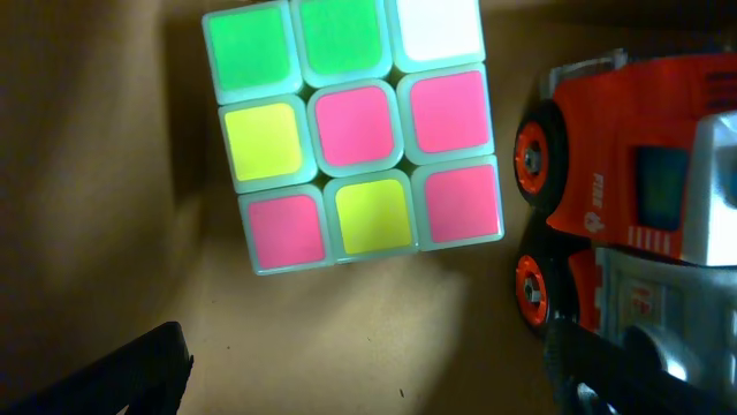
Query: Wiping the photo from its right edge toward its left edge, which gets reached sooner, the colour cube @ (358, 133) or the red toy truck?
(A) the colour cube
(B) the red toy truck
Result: (B)
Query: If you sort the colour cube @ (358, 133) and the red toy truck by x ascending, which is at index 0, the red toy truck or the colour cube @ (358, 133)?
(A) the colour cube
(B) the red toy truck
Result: (A)
